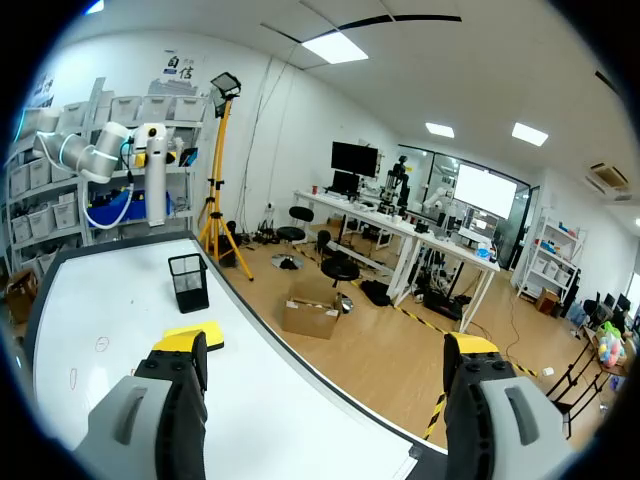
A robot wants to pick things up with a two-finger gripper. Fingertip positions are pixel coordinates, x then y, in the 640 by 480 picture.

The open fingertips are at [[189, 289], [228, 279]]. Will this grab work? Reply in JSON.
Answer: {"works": false, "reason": "slips"}

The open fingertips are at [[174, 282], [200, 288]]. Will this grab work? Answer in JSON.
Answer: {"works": false, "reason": "finger_hits_object"}

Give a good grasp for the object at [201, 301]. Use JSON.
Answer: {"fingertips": [[172, 288], [210, 277]]}

